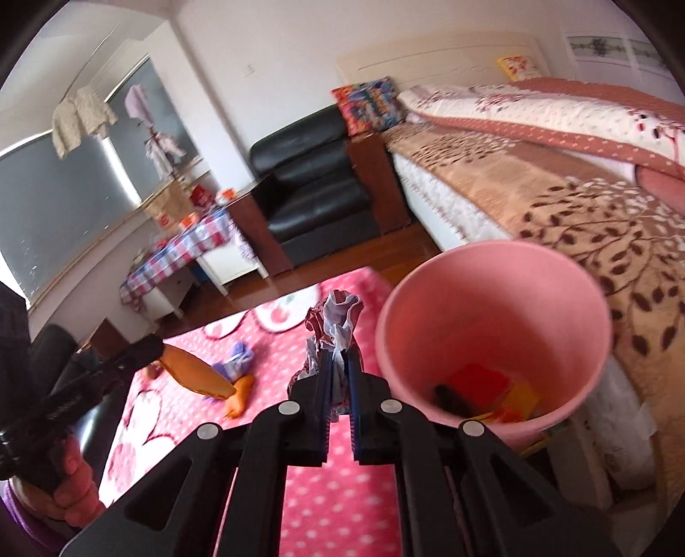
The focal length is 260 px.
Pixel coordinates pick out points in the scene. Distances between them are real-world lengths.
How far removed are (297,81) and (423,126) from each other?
1032mm

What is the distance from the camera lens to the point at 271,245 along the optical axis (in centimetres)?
145.0

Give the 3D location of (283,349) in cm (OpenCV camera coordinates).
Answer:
(-7.4, 7.5, 32.9)

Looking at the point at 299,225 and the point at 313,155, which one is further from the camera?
the point at 313,155

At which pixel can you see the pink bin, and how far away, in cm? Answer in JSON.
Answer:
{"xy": [492, 266], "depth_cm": 27.5}

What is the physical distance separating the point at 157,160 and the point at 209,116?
0.520m

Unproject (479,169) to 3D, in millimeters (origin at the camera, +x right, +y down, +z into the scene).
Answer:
(311, -274, 484)

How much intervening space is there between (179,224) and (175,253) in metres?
0.299

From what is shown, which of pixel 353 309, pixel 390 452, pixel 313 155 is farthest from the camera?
pixel 313 155

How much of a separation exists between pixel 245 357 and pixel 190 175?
7.119 feet

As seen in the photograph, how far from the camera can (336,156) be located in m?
1.505

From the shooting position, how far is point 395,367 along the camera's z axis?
0.204 m

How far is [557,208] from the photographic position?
27.6 centimetres

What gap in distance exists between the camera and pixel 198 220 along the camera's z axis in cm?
149.8

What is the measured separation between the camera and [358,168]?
3.915 ft

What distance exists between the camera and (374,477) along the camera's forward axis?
6.41 inches

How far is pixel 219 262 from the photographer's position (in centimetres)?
159.0

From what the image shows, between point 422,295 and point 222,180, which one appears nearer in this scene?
point 422,295
